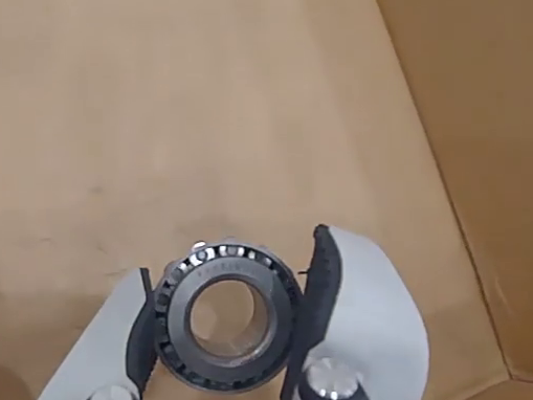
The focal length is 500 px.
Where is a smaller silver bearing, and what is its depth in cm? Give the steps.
Pixel: (259, 358)
Edges: (208, 390), (239, 241)
Size in pixels = √((239 - 208)² + (390 - 241)²) = 152 px
Physical size ≈ 3.6 cm
Distance = focal length × physical size / size in pixels = 500 × 3.6 / 152 = 11.8 cm
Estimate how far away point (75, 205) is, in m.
0.170
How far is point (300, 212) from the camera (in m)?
0.177
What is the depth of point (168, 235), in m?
0.172
